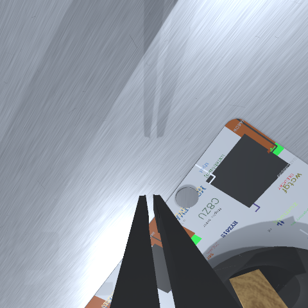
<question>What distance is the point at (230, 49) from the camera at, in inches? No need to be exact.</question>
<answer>6 inches</answer>
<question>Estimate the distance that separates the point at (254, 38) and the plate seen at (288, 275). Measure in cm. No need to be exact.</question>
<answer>26 centimetres</answer>
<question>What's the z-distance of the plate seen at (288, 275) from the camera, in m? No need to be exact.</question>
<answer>0.21 metres</answer>
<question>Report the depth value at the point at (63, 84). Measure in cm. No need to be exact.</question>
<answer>13 centimetres</answer>
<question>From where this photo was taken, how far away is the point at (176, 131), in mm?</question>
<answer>156 millimetres</answer>
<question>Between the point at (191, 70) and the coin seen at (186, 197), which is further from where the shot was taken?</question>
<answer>the coin seen at (186, 197)</answer>
